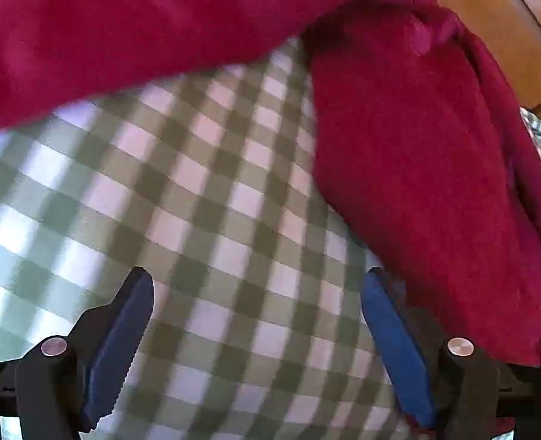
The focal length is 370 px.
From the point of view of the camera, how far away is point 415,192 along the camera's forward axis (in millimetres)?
213

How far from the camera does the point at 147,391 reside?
0.408 feet

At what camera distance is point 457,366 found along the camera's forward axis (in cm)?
7.1

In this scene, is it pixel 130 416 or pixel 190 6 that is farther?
pixel 190 6

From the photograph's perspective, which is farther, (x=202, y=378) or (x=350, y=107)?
(x=350, y=107)

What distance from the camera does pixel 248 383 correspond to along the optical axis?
0.147 metres

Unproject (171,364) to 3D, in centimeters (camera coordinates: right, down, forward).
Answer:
(-3.7, 5.7, 13.1)

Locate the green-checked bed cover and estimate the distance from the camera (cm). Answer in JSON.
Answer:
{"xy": [151, 237], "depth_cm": 14.1}

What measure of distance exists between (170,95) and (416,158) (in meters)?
0.156

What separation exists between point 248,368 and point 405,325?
0.082m

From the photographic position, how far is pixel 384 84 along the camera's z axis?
0.236 metres

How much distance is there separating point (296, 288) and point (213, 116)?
93mm

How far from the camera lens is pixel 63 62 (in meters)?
0.125

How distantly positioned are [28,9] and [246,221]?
142mm

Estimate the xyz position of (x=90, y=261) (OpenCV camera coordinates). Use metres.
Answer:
(-0.066, 0.017, 0.124)

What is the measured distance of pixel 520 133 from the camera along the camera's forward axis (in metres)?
0.308

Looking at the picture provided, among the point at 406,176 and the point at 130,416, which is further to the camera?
the point at 406,176

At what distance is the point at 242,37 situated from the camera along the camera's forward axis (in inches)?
7.87
